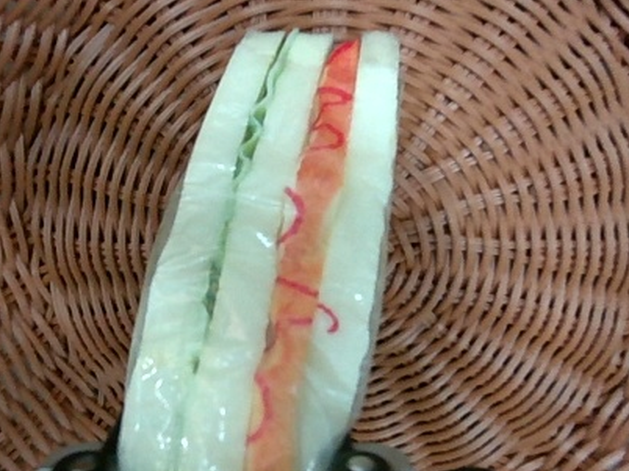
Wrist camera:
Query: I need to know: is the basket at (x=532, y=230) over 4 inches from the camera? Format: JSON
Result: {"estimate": true}
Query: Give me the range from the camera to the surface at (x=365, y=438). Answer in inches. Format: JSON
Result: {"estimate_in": 8.9}
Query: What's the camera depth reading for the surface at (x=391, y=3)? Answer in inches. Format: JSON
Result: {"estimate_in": 7.4}
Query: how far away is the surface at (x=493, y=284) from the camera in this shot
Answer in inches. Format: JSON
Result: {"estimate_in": 8.2}
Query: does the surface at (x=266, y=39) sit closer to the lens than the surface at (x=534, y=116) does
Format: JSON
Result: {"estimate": true}
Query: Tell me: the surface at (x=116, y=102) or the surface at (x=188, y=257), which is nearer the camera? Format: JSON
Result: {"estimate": "surface at (x=188, y=257)"}
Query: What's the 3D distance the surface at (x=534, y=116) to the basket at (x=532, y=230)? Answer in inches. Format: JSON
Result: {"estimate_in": 1.5}
